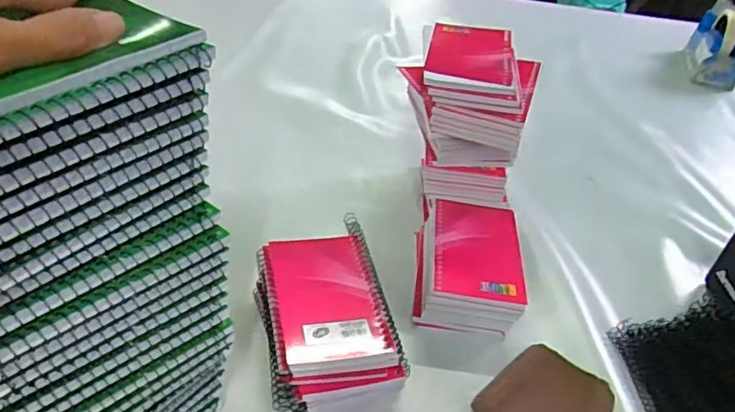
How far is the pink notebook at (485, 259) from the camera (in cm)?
53.7
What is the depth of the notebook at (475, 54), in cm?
56.7
